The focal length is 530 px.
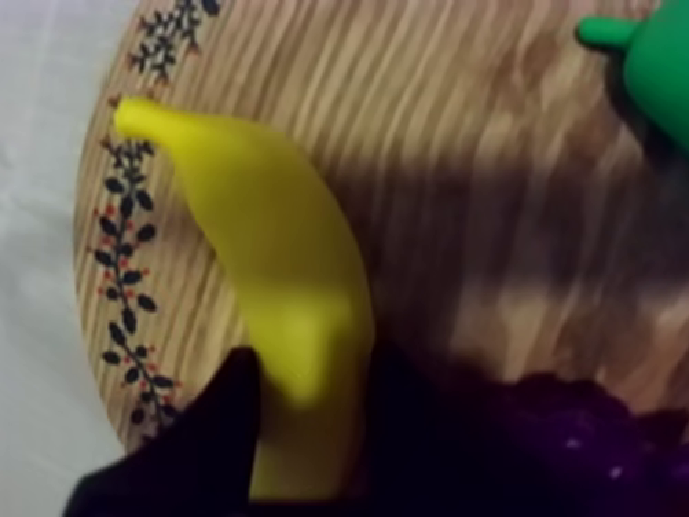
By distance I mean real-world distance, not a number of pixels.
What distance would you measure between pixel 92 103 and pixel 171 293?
0.263ft

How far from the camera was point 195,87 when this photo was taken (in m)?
0.160

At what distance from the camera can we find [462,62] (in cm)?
14.8

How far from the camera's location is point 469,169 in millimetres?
152

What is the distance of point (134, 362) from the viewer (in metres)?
0.178

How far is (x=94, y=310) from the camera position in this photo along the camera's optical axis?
0.178m

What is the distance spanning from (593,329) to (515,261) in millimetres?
33

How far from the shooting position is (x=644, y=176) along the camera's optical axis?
0.456 ft

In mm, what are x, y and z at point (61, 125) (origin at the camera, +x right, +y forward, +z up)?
(-111, 184, 53)

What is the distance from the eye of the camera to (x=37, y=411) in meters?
0.210

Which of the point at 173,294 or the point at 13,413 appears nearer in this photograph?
the point at 173,294

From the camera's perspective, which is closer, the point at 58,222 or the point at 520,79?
the point at 520,79

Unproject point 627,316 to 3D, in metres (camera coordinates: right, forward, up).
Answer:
(0.086, 0.145, -0.017)

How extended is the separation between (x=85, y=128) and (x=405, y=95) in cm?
12.0

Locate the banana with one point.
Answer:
[261, 248]

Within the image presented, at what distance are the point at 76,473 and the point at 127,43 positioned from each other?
188 mm

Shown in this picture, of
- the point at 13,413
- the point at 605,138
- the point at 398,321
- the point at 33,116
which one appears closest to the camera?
the point at 605,138

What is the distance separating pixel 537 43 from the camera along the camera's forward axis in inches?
5.60

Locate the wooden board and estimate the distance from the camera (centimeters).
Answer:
[464, 125], 15.1 centimeters
